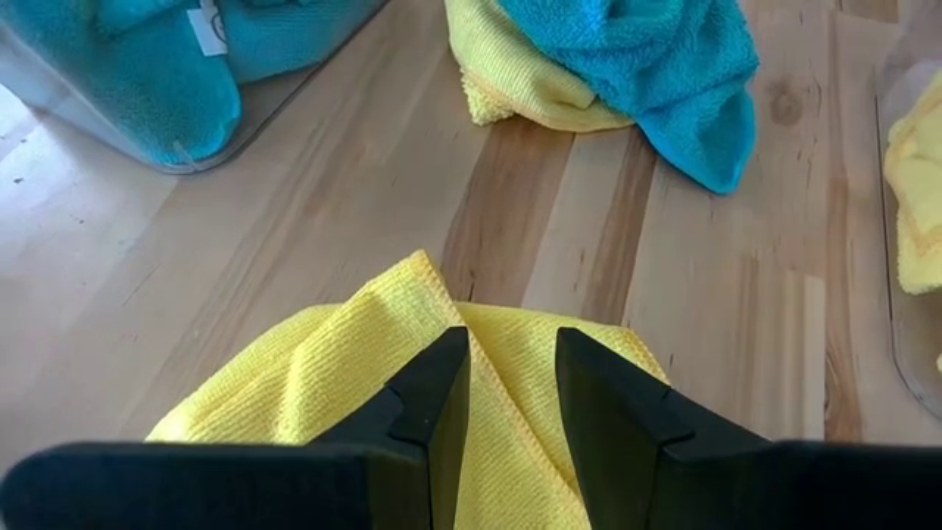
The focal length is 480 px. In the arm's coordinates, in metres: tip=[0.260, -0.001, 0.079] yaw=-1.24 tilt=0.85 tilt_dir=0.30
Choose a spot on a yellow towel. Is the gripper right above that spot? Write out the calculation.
Yellow towel: pixel (339, 367)
Where the gripper would land: (498, 416)
Error right in the picture: about -0.053 m
Error up in the picture: about 0.011 m
Picture right, in the arm's axes = (cos(yaw), sin(yaw)) = (cos(-1.24), sin(-1.24)) = (0.325, -0.946)
Picture up, in the arm's axes = (-sin(yaw), cos(yaw)) = (0.946, 0.325)
Move = error right * picture right + error up * picture up = -0.053 * (0.325, -0.946) + 0.011 * (0.946, 0.325) = (-0.007, 0.054) m
Target = tip + move = (0.260, -0.001) + (-0.007, 0.054) = (0.253, 0.053) m
Length of the move = sqrt((-0.007)^2 + 0.054^2) = 0.054 m
Lined up (within 0.02 m)? 0.054 >= 0.02, so no
